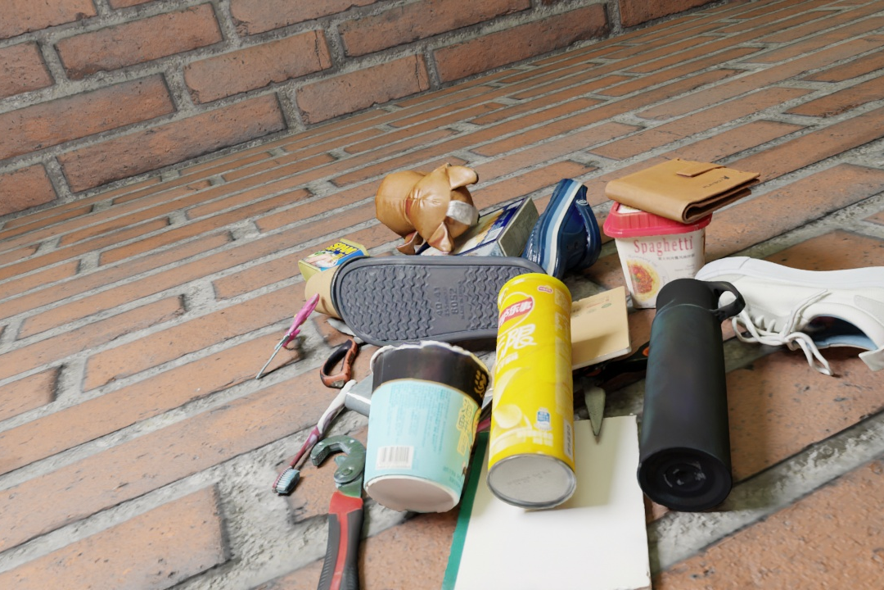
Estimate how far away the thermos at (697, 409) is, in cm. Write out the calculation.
Opposite edges: (699, 280), (681, 511)
True size across the line of sight: about 19.8 cm
Size in pixels = sqrt((699 - 681)^2 + (511 - 280)^2) = 232 px
Focal length: about 750 px
Distance from the camera = focal length * true size / size in pixels = 750 * 19.8 / 232 = 64.0 cm
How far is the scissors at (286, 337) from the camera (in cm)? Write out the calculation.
Opposite edges: (316, 293), (261, 377)
True size across the line of sight: about 13.0 cm
Size in pixels = sqrt((316 - 261)^2 + (377 - 293)^2) = 100 px
Distance from the camera = focal length * true size / size in pixels = 750 * 13.0 / 100 = 97.5 cm
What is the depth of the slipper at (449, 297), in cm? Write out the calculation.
Opposite edges: (340, 267), (543, 272)
True size across the line of sight: about 24.2 cm
Size in pixels = sqrt((543 - 340)^2 + (272 - 267)^2) = 203 px
Distance from the camera = focal length * true size / size in pixels = 750 * 24.2 / 203 = 89.4 cm
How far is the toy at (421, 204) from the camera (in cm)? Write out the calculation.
Opposite edges: (375, 210), (478, 210)
True size across the line of sight: about 14.4 cm
Size in pixels = 478 - 375 = 103 px
Distance from the camera = focal length * true size / size in pixels = 750 * 14.4 / 103 = 104.9 cm
